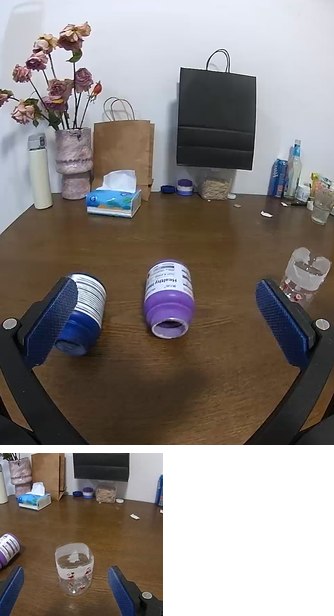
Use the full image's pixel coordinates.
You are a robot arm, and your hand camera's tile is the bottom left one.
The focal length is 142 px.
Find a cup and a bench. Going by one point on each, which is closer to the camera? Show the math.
Cup: pixel (73, 569), depth ≈ 21.6 cm
Bench: pixel (125, 543), depth ≈ 39.6 cm
Comparison: 21.6 < 39.6
Closer to the camera: cup
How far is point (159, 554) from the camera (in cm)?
33.8
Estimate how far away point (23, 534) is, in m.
0.474
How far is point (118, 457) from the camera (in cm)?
51.0
